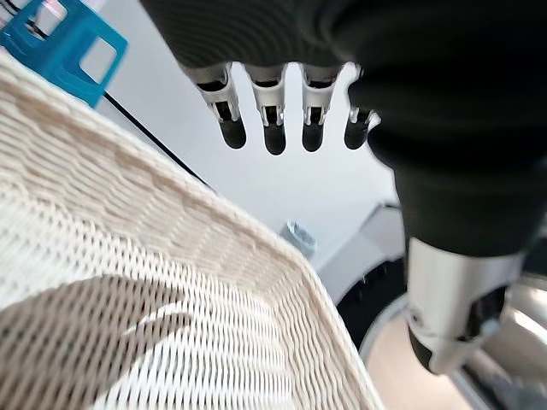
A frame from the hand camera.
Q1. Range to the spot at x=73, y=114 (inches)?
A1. 7.7

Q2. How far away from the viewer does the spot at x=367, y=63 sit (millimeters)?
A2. 58

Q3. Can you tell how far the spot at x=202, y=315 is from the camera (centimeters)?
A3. 24.3

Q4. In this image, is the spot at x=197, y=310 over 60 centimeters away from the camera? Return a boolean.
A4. False

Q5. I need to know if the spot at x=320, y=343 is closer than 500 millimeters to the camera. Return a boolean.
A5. True

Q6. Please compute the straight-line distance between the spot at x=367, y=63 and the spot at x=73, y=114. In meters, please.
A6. 0.221

